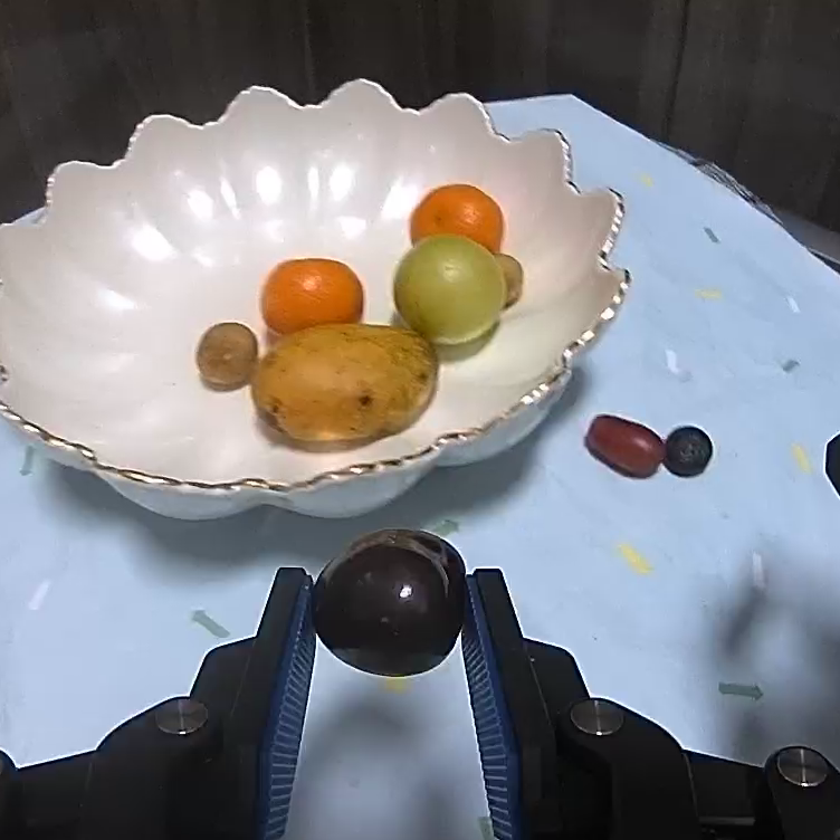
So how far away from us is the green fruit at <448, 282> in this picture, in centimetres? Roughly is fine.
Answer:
The estimated depth of the green fruit at <448, 282> from the camera is 27 centimetres.
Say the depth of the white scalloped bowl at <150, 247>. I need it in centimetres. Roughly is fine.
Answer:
From the lens, the white scalloped bowl at <150, 247> is about 35 centimetres away.
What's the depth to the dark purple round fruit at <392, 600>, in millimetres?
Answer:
The dark purple round fruit at <392, 600> lies at roughly 109 millimetres from the camera.
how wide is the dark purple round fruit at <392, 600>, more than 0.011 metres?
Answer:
Yep
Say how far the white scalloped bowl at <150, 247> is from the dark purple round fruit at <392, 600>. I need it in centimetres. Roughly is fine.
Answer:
Going straight from the white scalloped bowl at <150, 247> to the dark purple round fruit at <392, 600> covers 30 centimetres.
